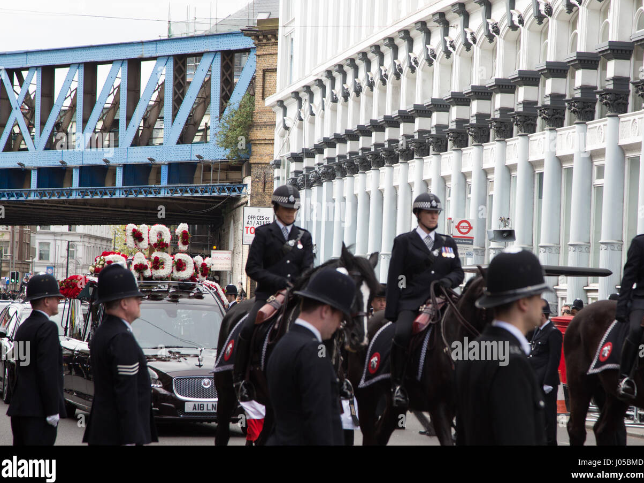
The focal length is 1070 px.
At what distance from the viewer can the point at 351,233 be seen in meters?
50.3

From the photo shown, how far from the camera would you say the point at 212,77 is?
64.4 meters

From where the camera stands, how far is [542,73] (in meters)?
31.4

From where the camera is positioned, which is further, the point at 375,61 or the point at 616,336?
the point at 375,61

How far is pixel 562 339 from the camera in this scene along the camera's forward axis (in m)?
14.4

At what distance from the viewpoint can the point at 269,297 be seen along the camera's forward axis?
10.4 m

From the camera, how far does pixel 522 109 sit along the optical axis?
32.6 meters

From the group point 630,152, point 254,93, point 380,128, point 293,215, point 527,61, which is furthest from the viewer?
point 254,93

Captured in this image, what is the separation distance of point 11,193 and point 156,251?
5515 centimetres

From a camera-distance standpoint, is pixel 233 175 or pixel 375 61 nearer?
pixel 375 61

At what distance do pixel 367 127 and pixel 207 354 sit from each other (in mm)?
32449

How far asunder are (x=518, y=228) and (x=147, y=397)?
88.2 ft

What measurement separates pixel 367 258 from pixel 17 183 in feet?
213

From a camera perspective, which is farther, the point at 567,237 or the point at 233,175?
the point at 233,175

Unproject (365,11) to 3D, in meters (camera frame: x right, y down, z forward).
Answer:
(1.96, -10.34, 47.87)

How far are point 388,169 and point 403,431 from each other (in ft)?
94.9

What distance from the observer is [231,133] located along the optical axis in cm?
6204

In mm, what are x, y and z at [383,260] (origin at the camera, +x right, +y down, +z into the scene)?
(2566, 778, 44283)

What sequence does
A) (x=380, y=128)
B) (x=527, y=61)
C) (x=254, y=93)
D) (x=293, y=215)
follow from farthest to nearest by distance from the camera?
1. (x=254, y=93)
2. (x=380, y=128)
3. (x=527, y=61)
4. (x=293, y=215)

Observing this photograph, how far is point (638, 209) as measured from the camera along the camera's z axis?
83.6ft

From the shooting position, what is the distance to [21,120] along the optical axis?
69418 millimetres

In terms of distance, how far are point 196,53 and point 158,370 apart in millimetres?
52156

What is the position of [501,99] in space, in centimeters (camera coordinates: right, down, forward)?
(580, -460, 3442)
